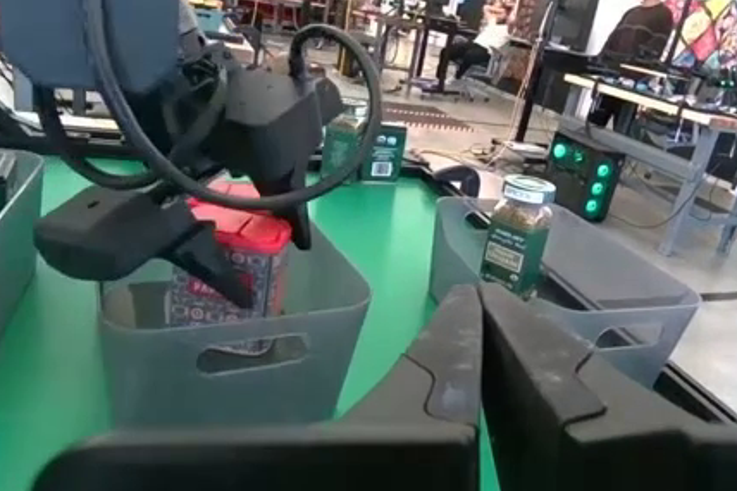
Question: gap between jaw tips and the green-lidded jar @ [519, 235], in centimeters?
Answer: About 38.2 cm

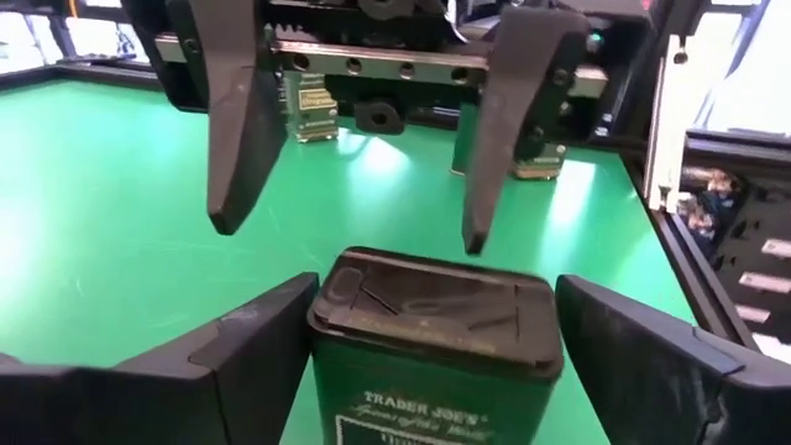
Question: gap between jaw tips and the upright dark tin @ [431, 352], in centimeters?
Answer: About 3.0 cm

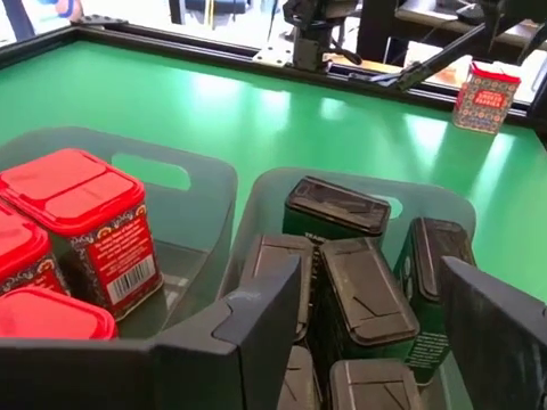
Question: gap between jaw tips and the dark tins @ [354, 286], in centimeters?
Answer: About 5.0 cm

